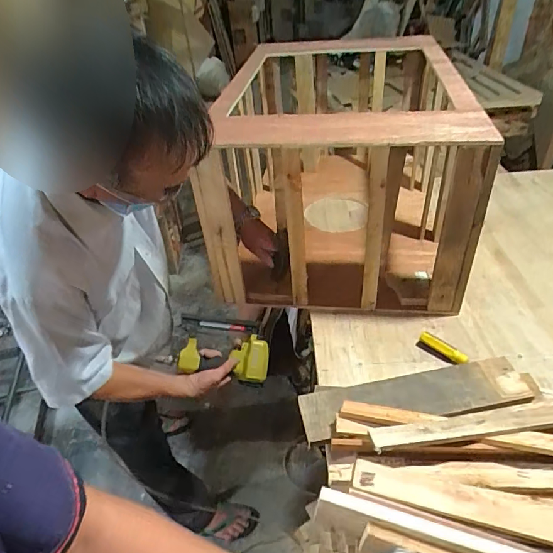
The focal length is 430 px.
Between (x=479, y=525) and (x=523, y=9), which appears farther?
(x=523, y=9)

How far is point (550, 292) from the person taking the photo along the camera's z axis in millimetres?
899

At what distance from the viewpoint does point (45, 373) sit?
0.743 metres

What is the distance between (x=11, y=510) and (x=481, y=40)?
6.832 feet

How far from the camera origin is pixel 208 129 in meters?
0.551

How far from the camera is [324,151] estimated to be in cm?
145.3

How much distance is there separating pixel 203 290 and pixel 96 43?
1.483 metres

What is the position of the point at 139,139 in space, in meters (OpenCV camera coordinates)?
(-0.170, -0.170, 0.528)

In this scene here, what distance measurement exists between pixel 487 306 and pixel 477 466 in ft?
1.258

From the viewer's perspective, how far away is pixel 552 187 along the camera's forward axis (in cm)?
111.6

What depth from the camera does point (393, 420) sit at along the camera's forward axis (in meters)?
0.624

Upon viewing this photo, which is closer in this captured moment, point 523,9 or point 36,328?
point 36,328

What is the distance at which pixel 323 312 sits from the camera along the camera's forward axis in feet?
3.078

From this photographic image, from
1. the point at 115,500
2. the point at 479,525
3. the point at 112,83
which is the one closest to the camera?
the point at 115,500

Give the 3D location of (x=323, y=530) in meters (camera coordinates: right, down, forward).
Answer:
(0.118, 0.637, 1.074)

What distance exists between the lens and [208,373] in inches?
36.74

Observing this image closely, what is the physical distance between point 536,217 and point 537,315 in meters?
0.335

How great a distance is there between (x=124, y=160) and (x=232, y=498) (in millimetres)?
1126

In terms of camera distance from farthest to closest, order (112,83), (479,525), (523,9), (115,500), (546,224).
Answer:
1. (523,9)
2. (546,224)
3. (112,83)
4. (479,525)
5. (115,500)

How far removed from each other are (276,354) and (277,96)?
3.988ft

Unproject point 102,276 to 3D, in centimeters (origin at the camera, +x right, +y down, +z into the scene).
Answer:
(-29.8, 0.1, 73.1)

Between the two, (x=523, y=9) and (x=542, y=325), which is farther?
(x=523, y=9)

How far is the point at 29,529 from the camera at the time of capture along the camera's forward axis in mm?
295
